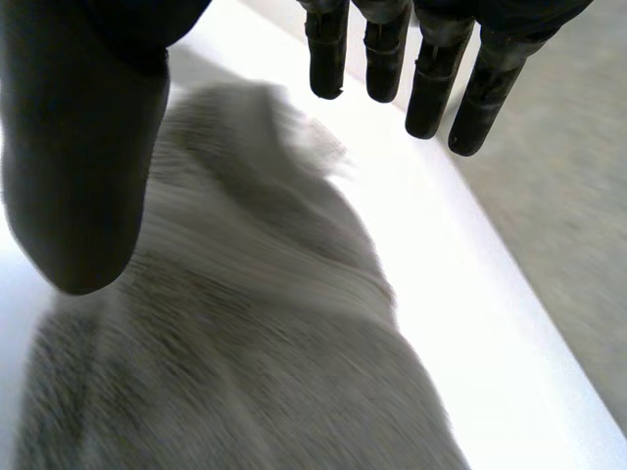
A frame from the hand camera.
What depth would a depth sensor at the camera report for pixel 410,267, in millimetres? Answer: 353 millimetres
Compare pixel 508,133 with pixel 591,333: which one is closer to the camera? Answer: Pixel 591,333
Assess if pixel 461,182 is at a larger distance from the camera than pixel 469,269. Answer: Yes
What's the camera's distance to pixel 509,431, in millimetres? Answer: 300 millimetres
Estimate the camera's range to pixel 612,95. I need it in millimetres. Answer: 602 millimetres
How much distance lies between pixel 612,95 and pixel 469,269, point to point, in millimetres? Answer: 418 millimetres
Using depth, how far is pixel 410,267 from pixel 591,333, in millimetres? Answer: 378 millimetres
